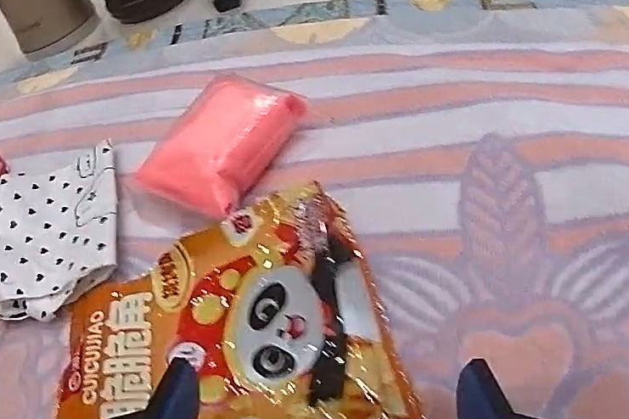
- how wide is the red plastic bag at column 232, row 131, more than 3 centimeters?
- Yes
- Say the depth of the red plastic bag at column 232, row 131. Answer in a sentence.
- The camera depth at the red plastic bag at column 232, row 131 is 19 centimeters.
